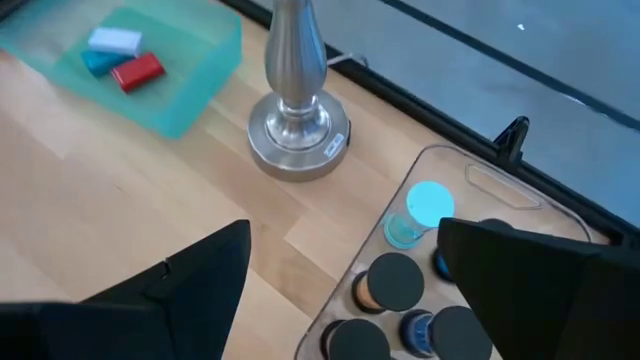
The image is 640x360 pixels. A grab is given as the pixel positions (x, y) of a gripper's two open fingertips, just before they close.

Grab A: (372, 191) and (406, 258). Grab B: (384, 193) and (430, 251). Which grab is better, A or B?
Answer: B

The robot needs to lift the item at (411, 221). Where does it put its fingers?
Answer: [[396, 191], [438, 231]]

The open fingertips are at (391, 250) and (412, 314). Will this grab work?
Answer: Yes

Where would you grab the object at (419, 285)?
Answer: [[370, 249], [405, 323]]

